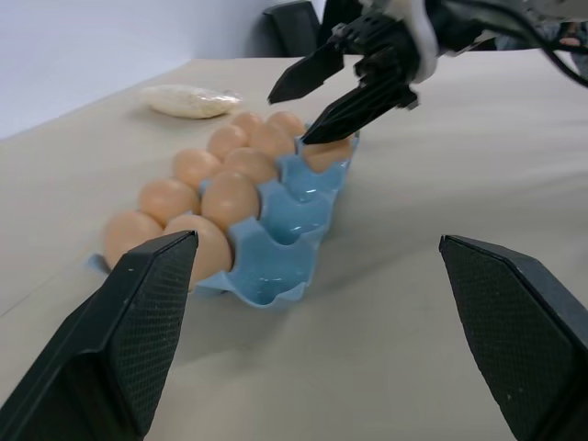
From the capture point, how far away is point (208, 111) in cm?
51.9

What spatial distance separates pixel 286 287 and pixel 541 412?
0.518ft

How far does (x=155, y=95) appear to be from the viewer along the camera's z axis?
0.59 m

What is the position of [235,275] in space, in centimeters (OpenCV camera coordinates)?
(-3.2, 3.0, 20.5)

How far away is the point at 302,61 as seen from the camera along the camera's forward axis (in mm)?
303

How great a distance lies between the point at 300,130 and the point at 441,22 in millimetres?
140

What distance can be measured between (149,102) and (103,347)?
620mm

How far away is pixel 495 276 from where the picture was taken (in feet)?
0.25

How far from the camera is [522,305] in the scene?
0.222ft

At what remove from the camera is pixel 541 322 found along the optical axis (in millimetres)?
63

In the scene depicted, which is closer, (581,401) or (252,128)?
(581,401)

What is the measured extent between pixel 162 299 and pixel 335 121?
0.701 feet

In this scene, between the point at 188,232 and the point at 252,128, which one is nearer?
the point at 188,232

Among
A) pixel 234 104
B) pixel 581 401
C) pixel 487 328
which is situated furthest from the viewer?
pixel 234 104

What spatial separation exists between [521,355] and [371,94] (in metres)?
0.21

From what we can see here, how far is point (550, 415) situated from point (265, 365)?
14.6 cm

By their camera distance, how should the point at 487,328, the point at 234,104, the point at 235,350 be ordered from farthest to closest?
the point at 234,104 > the point at 235,350 > the point at 487,328

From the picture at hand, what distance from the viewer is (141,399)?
67 mm

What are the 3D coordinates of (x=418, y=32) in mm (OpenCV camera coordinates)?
(81, -123, 233)

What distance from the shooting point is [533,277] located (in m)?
0.07

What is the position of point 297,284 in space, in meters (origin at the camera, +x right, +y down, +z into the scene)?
(0.002, 0.037, 0.214)

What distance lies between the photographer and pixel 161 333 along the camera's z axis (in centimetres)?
7.5
